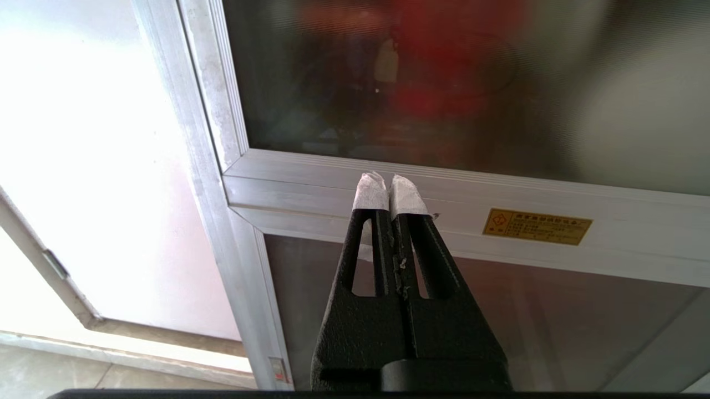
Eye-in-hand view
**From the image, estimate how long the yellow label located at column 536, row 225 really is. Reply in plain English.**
The object referred to as the yellow label located at column 536, row 225 is roughly 90 millimeters long.

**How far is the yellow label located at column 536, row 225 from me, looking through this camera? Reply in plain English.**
Measured from the camera, the yellow label located at column 536, row 225 is 322 millimeters away.

